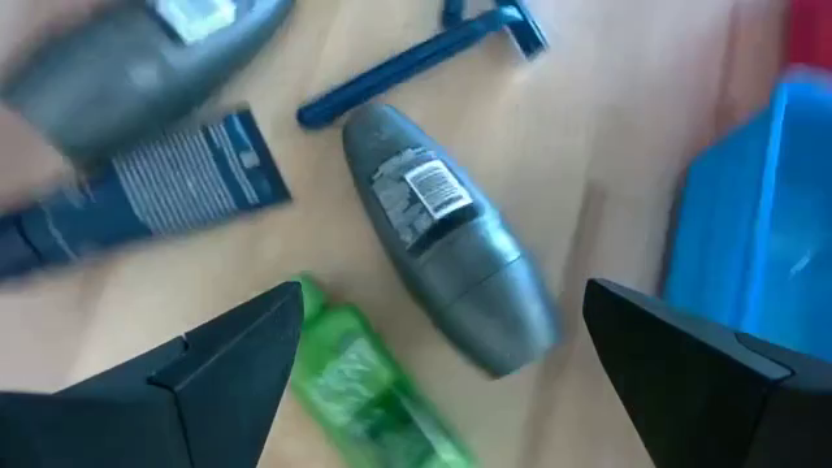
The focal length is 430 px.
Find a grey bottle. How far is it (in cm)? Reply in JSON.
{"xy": [463, 264], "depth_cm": 14.3}
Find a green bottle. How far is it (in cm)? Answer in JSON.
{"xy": [354, 389], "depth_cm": 14.7}
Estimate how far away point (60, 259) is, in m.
0.145
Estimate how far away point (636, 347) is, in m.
0.087
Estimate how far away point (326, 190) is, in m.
0.181
